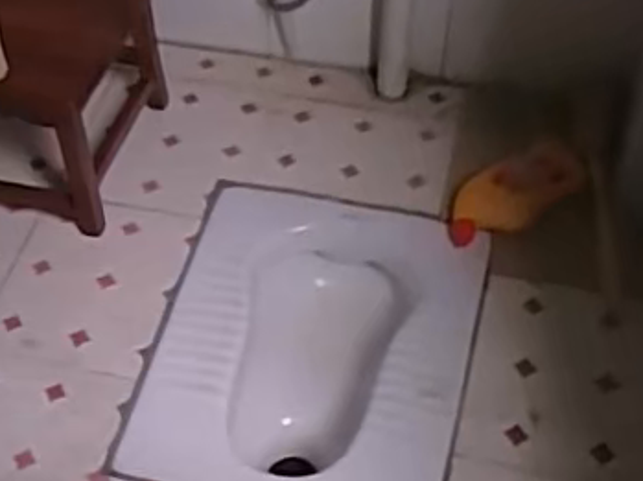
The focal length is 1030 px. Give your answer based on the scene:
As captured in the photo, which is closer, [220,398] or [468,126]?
[220,398]

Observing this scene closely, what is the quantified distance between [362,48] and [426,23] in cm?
13.1

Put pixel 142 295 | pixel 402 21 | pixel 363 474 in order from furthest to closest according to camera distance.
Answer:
1. pixel 402 21
2. pixel 142 295
3. pixel 363 474

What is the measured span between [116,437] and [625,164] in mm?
785

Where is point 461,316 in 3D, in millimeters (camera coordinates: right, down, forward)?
(189, 103, 1443)

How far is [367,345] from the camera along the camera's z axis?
153.9cm

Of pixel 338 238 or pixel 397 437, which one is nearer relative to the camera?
pixel 397 437

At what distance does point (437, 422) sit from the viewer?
1359 millimetres

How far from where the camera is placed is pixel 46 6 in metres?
1.378

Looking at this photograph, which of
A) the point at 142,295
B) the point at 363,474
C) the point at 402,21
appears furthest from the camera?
the point at 402,21

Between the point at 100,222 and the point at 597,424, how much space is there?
730 millimetres

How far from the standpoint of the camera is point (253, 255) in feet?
5.064

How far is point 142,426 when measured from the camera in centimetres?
133.6

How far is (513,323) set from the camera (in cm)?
144.6

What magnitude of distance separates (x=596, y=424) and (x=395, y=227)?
0.402 meters

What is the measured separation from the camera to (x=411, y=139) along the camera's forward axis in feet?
5.358

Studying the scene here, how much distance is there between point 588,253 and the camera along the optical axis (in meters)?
1.507

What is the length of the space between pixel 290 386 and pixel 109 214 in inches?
14.74

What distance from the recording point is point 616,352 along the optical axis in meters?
1.419

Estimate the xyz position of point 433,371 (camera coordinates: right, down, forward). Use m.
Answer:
(0.148, 0.174, 1.404)

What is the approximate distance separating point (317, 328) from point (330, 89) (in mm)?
423

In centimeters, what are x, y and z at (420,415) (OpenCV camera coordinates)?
(12.7, 22.7, 136.9)
